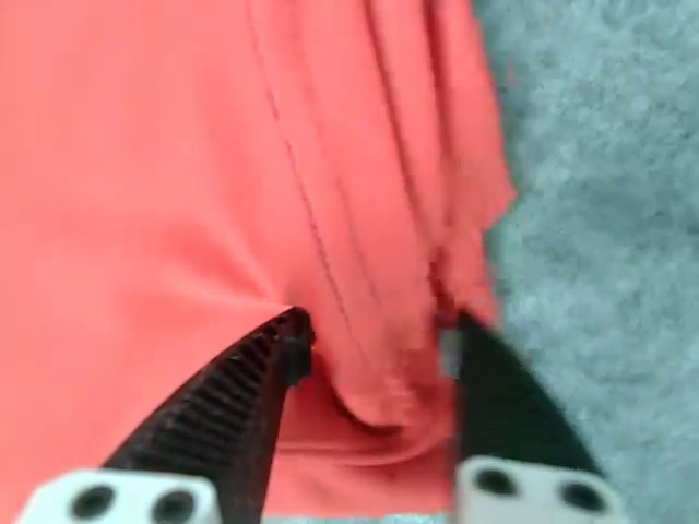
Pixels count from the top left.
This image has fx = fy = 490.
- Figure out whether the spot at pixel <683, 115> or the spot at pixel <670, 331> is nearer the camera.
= spot at pixel <683, 115>
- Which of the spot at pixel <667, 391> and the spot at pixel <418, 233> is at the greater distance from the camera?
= spot at pixel <667, 391>
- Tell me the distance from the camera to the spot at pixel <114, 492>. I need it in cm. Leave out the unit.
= 7.3
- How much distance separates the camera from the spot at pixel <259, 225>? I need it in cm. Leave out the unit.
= 12.5
